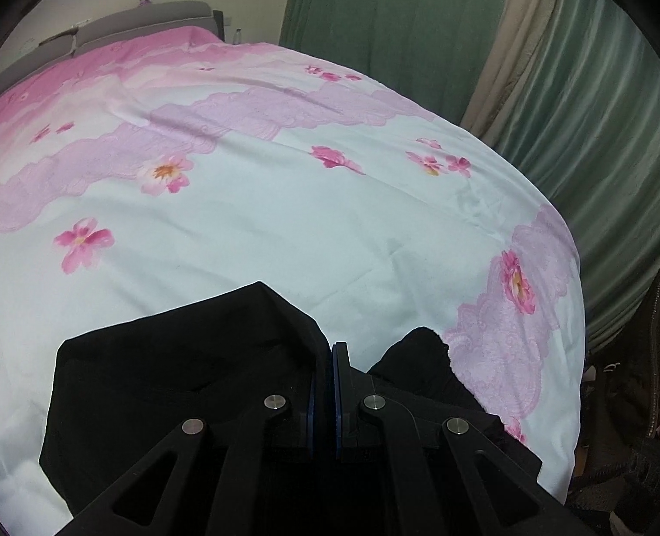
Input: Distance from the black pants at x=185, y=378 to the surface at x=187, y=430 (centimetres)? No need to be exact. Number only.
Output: 7
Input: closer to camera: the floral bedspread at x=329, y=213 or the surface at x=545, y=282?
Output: floral bedspread at x=329, y=213
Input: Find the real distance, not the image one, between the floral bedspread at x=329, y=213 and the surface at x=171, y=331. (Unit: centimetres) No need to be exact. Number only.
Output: 15
